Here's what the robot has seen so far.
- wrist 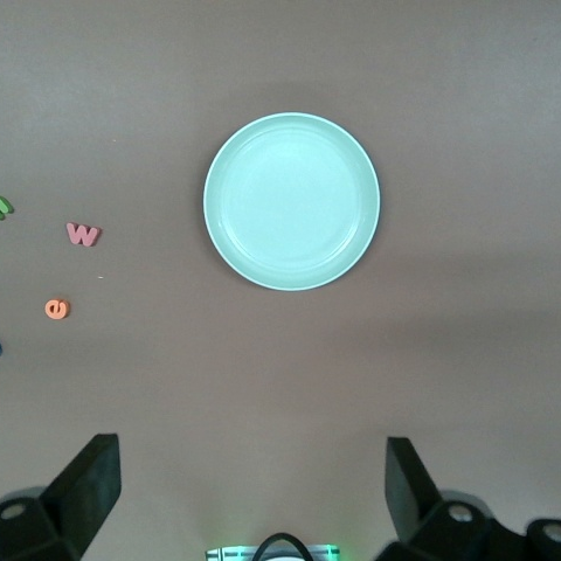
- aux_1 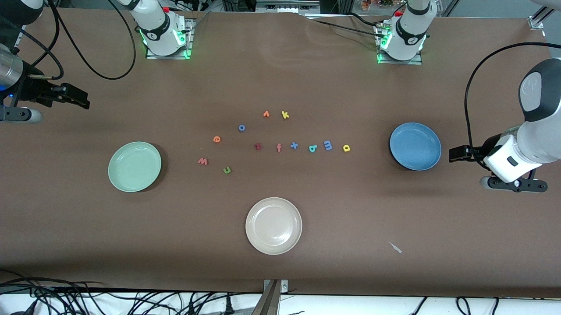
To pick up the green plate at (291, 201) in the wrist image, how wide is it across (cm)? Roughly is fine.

~20 centimetres

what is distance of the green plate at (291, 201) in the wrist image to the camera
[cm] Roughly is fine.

~53 centimetres

